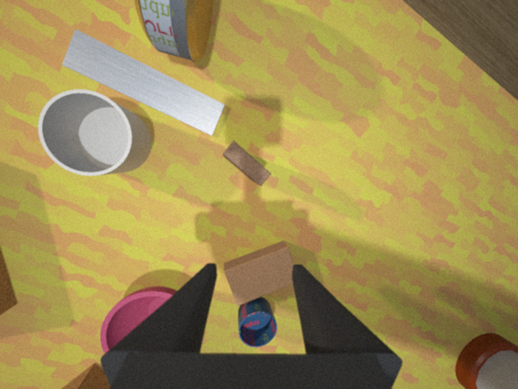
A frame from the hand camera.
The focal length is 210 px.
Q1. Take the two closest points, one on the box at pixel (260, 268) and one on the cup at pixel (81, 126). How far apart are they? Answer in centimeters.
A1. 12.5 cm

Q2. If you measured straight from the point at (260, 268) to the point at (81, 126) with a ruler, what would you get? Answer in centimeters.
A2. 20.2 cm

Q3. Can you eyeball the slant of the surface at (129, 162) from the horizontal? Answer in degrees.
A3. 89°

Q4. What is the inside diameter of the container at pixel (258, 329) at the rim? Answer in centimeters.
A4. 3.6 cm

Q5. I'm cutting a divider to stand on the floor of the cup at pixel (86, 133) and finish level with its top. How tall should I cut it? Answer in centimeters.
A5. 3.6 cm

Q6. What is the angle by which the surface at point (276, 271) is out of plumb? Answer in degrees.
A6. 90°

